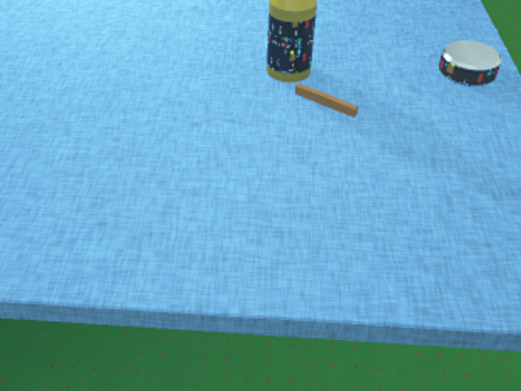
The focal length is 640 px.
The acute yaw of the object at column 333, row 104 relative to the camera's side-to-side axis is 36 degrees.
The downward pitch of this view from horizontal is 42 degrees.
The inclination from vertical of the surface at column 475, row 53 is 90 degrees.
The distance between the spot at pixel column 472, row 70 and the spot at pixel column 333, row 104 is 21.5 cm.
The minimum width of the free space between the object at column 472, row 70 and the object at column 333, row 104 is 17.4 cm.
